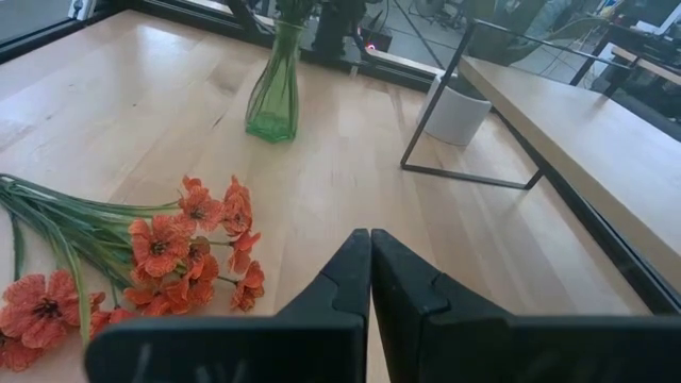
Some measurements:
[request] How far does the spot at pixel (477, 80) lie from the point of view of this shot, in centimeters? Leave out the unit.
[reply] 31.2
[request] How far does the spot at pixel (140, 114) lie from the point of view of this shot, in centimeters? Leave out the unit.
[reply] 36.7
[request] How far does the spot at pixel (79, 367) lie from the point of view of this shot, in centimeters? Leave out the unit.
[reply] 18.2
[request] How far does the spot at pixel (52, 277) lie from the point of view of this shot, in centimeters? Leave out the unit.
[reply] 18.8
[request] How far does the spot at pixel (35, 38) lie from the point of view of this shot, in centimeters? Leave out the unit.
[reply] 42.1
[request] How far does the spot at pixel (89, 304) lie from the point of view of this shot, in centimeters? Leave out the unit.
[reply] 19.0
